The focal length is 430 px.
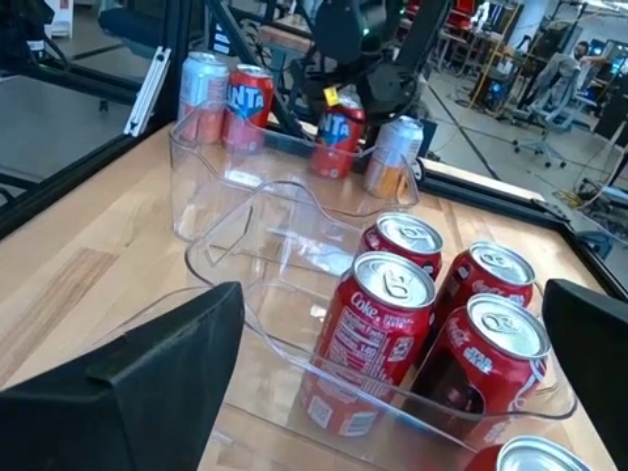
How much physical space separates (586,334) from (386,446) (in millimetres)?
232

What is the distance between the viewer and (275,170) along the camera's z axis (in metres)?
0.668

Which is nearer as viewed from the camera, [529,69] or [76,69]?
[76,69]

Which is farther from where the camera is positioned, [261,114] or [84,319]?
[261,114]

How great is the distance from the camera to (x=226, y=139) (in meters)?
0.686

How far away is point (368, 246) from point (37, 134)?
2601mm

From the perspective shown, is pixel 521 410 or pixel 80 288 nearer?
pixel 521 410

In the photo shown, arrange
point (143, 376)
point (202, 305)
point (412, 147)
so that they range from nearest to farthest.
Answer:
point (143, 376) → point (202, 305) → point (412, 147)

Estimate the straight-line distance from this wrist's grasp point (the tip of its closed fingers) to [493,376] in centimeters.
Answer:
17.1

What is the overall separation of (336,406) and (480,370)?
0.093 metres

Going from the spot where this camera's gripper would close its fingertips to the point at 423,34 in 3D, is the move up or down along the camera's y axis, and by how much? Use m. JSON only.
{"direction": "up", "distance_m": 0.263}

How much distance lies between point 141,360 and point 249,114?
0.632 metres

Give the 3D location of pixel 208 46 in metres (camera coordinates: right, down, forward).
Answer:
(-0.170, -0.308, 0.723)

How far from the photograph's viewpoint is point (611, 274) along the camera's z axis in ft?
2.135

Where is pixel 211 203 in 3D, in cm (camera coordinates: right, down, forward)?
(-10.6, -3.3, 46.2)

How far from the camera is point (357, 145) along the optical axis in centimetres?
65.9

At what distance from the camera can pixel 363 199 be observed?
663 millimetres

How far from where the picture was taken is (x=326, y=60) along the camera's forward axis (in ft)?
1.758

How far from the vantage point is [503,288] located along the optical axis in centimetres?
30.5

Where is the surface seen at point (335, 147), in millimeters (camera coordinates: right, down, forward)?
(33, -131, 643)

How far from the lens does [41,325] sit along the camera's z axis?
13.23 inches

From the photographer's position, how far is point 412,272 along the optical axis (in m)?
0.282

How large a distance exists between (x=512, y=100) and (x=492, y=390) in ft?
17.756

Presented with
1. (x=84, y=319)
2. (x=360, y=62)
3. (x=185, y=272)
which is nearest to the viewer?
(x=84, y=319)

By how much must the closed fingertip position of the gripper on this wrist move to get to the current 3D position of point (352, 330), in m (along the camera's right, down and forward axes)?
(0.002, 0.038, 0.154)

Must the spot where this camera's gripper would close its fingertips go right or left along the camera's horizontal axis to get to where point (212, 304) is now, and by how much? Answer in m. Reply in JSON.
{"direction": "left", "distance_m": 0.043}

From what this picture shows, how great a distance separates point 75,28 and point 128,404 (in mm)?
4427
